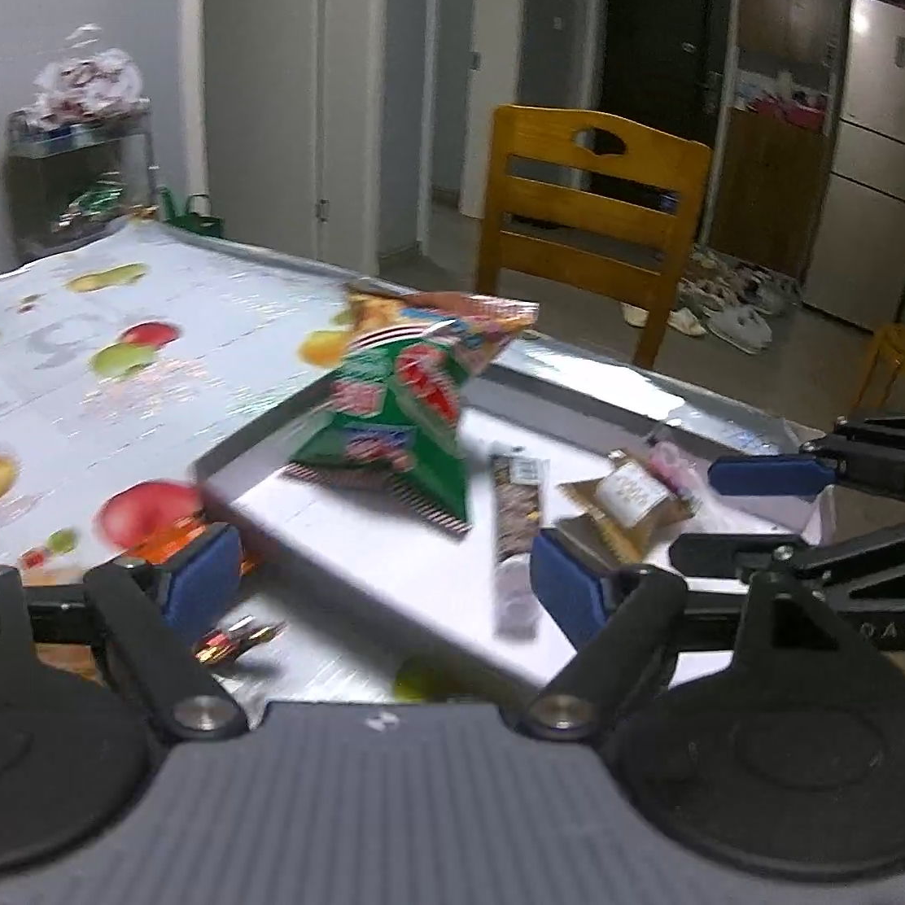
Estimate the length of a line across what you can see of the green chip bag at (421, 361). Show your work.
True size ~ 11.2 cm
Edge pixels: (381, 488), (443, 292)
Apparent size = sqrt((443 - 381)**2 + (488 - 292)**2) = 206 px
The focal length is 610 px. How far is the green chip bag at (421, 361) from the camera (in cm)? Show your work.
Distance from the camera = focal length * true size / apparent size = 610 * 11.2 / 206 = 33.2 cm
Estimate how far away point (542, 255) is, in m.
1.112
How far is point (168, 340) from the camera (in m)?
0.484
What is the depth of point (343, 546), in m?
0.297
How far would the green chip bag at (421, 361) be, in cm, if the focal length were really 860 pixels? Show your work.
Distance from the camera = focal length * true size / apparent size = 860 * 11.2 / 206 = 46.8 cm
